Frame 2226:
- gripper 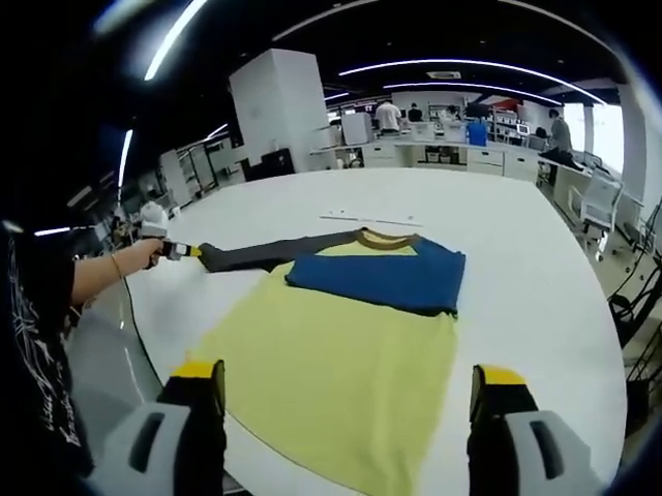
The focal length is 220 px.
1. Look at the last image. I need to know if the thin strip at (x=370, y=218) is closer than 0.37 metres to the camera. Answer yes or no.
No.
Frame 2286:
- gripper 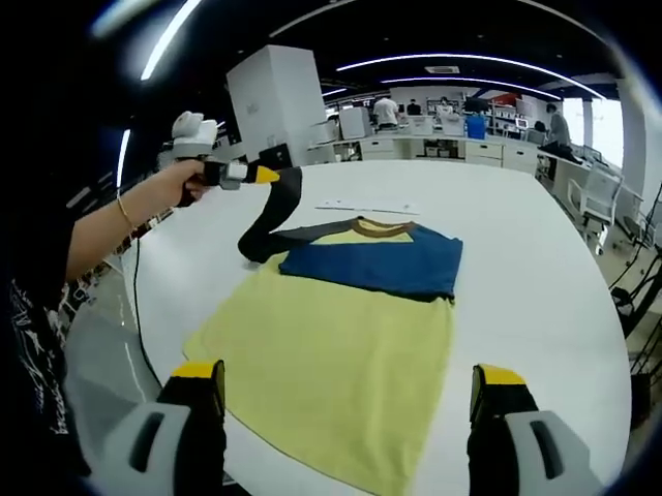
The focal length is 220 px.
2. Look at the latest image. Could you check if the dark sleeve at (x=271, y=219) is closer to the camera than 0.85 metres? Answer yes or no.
Yes.
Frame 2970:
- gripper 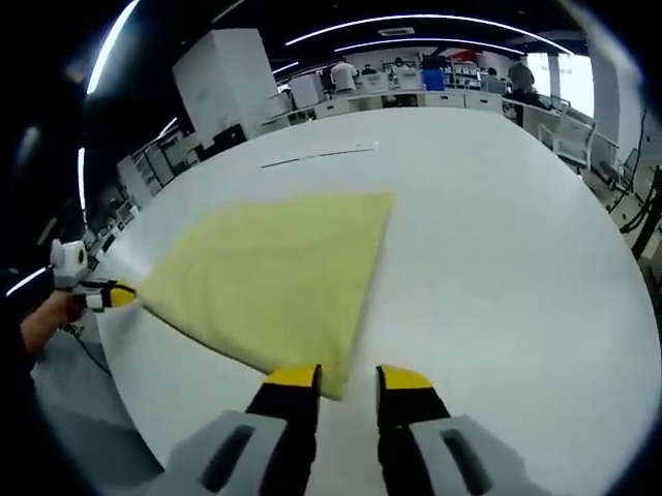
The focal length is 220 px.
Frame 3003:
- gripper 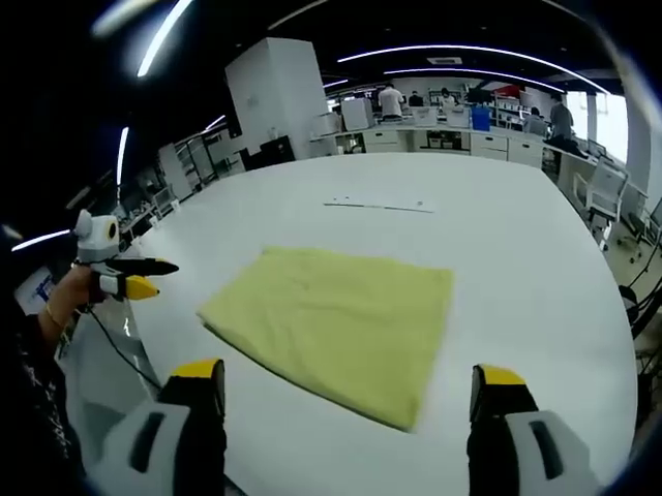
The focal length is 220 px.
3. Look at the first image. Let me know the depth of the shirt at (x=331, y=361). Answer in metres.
0.25 metres.
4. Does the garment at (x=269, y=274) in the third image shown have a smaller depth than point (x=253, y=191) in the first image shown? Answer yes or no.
Yes.
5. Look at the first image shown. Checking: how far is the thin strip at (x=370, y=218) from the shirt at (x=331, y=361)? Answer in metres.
0.40 metres.
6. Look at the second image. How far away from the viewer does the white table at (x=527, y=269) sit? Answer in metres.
0.27 metres.
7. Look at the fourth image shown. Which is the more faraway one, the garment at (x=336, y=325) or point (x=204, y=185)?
Point (x=204, y=185).
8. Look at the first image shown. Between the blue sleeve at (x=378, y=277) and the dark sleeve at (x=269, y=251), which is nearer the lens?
The blue sleeve.
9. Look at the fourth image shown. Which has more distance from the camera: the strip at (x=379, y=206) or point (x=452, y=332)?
The strip at (x=379, y=206).
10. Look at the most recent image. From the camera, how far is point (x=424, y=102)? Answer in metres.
4.56 metres.
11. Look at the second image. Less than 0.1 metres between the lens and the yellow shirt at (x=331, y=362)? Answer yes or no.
No.
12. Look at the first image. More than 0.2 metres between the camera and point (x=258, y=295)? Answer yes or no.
Yes.
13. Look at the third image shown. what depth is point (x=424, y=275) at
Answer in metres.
0.16 metres.
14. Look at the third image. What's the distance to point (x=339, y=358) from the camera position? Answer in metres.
0.13 metres.
